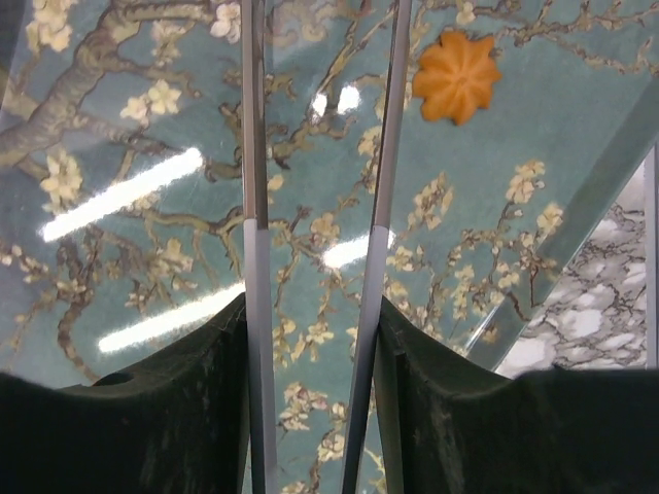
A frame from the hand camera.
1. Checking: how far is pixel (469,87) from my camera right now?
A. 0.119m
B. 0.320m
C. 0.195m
C. 0.195m
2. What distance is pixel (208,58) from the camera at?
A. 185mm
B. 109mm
A. 185mm
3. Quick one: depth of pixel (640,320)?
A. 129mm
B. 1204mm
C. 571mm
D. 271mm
D. 271mm
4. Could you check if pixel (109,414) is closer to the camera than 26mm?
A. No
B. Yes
A. No
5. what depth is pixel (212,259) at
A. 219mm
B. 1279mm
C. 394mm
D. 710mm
A. 219mm
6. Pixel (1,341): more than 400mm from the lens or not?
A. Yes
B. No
B. No
